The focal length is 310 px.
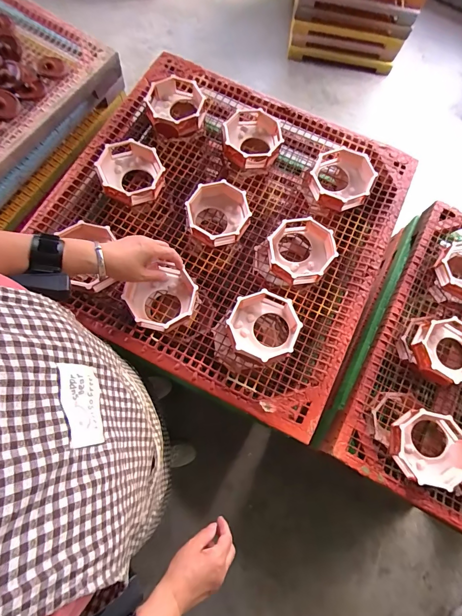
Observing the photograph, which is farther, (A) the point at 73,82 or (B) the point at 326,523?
(B) the point at 326,523

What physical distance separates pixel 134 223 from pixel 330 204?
15.30 inches

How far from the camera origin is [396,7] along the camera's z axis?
1.559 meters

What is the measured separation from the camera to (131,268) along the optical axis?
18.56 inches

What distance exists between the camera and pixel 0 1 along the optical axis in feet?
2.635

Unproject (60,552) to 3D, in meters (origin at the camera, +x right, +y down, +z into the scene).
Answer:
(-0.107, 0.153, 0.195)

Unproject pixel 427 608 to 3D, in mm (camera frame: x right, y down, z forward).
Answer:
(725, 1109, 1152)

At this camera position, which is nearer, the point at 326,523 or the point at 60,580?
the point at 60,580

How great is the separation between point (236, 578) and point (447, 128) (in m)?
2.506

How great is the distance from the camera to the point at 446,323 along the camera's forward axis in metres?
0.614

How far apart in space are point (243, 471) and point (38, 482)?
1176mm

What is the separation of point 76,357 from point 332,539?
4.345 ft

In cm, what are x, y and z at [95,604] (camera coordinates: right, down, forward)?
(-12.6, 27.6, 29.0)

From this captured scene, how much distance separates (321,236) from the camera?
587mm

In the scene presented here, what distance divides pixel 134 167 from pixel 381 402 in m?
0.677

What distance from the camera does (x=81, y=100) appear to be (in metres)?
0.744

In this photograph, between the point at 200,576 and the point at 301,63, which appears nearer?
the point at 200,576

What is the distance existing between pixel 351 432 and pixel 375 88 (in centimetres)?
201.0

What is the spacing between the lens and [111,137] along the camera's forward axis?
67.3cm

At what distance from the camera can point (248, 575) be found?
114.8 centimetres

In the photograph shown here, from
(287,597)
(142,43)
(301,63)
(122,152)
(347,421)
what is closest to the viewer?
(347,421)

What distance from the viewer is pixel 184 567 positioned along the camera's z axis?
0.430m

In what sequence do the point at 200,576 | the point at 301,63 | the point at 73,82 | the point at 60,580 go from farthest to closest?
the point at 301,63 > the point at 73,82 > the point at 200,576 > the point at 60,580
